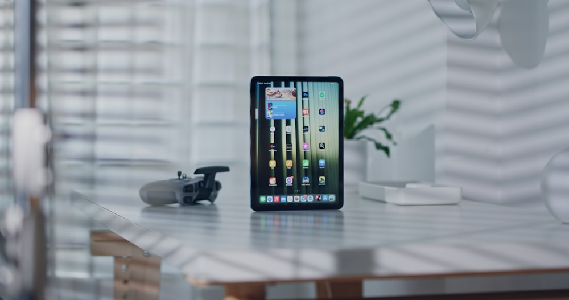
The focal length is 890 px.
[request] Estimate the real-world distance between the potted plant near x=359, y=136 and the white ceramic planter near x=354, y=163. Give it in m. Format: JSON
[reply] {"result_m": 0.14}
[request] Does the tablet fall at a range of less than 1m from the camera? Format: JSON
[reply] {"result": false}
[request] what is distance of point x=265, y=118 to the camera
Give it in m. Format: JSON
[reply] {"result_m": 1.65}
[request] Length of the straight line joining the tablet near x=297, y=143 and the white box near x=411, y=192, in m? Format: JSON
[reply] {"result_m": 0.25}
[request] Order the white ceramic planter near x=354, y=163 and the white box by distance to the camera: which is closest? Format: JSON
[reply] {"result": "white box"}
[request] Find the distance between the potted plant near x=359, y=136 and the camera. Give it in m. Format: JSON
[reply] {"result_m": 2.23}
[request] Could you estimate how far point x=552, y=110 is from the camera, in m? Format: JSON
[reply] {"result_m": 1.88}
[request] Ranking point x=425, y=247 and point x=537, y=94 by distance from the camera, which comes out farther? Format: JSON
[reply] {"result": "point x=537, y=94"}
